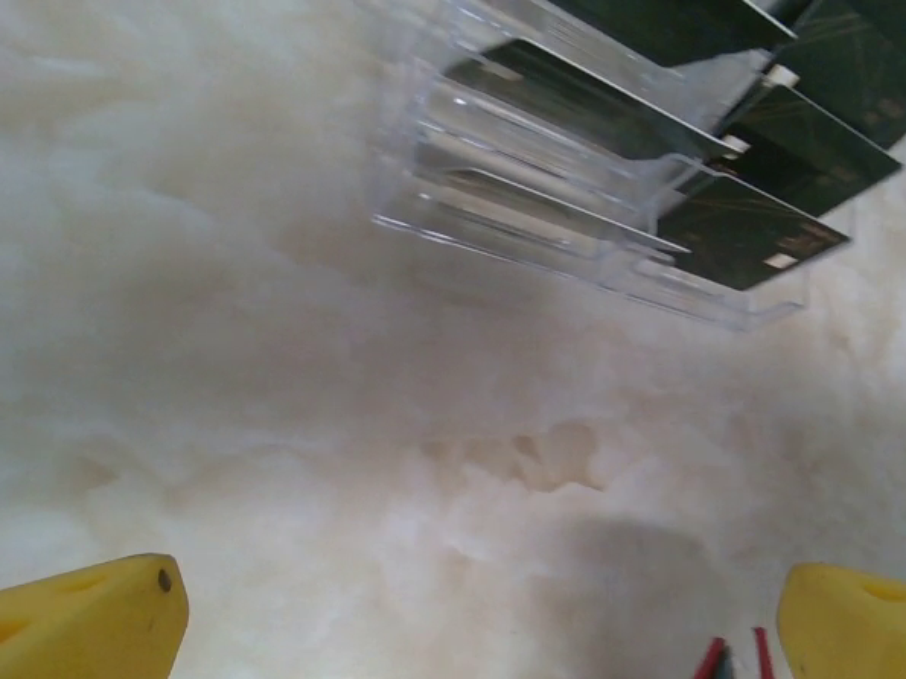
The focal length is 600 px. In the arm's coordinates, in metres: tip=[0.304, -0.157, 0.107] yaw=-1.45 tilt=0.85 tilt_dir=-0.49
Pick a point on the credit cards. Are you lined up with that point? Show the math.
Credit cards: pixel (760, 230)
Where the gripper would land if lowered straight down: (300, 545)
Gap right in the picture ~ 0.165 m
Gap up in the picture ~ 0.121 m
Picture right, in the arm's axes = (cos(yaw), sin(yaw)) = (cos(-1.45), sin(-1.45)) = (0.121, -0.993)
Picture up, in the arm's axes = (-sin(yaw), cos(yaw)) = (0.993, 0.121)
Move = gap right * picture right + gap up * picture up = 0.165 * (0.121, -0.993) + 0.121 * (0.993, 0.121) = (0.140, -0.149) m
Goal = tip + move = (0.304, -0.157) + (0.140, -0.149) = (0.444, -0.306) m
Length of the move = sqrt(0.140**2 + (-0.149)**2) = 0.204 m
Lined up (within 0.02 m)? 0.204 >= 0.02, so no
